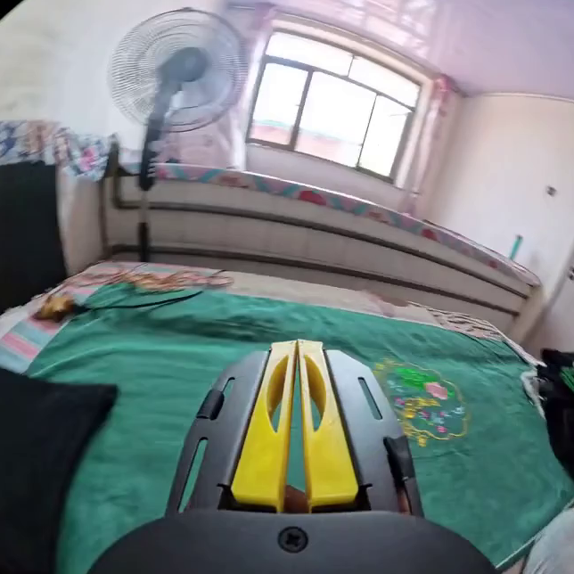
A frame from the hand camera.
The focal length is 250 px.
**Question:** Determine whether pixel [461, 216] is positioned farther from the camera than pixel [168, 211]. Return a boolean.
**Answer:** True

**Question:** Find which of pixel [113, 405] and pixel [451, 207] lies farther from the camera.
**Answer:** pixel [451, 207]

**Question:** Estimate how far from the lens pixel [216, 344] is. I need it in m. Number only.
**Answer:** 0.69

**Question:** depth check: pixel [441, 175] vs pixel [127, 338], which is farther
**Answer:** pixel [441, 175]

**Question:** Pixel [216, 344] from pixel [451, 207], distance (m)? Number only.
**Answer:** 4.63

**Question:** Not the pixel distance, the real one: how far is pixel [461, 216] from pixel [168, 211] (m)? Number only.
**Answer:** 4.22

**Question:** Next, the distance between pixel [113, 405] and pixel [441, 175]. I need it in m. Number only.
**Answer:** 5.47

